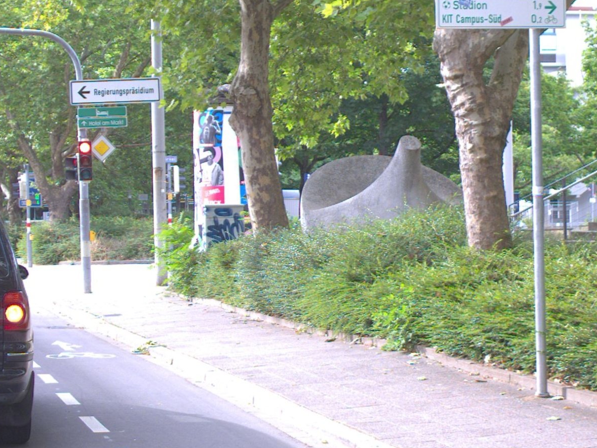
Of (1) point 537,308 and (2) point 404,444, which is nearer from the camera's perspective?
(2) point 404,444

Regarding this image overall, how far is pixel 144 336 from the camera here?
22.0m

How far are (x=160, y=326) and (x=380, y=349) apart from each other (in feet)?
22.0

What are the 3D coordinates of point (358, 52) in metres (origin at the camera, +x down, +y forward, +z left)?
(-3.02, 30.66, -1.05)

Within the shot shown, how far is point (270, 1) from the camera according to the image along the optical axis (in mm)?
26351

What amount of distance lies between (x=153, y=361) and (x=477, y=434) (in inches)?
309

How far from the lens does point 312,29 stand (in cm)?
2904

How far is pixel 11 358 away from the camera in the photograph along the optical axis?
35.5 ft

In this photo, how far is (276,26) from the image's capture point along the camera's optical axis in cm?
2636

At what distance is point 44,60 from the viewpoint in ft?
194

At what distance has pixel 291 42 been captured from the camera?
29.5 meters

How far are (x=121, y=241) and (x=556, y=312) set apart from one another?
46018mm

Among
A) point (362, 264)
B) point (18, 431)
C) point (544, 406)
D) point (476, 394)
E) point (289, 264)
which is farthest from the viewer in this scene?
point (289, 264)

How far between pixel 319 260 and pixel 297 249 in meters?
0.70

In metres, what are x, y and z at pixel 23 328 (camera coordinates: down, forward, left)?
(0.65, 10.84, 1.73)

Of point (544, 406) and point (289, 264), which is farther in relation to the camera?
point (289, 264)

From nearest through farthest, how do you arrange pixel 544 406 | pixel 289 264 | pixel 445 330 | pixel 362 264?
pixel 544 406 → pixel 445 330 → pixel 362 264 → pixel 289 264

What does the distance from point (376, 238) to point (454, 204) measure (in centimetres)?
171

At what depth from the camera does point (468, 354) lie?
15708 millimetres

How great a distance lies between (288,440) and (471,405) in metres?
1.60

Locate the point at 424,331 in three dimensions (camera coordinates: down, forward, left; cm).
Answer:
(102, 1659, -121)

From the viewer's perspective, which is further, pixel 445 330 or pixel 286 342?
pixel 286 342

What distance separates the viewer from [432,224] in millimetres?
19904
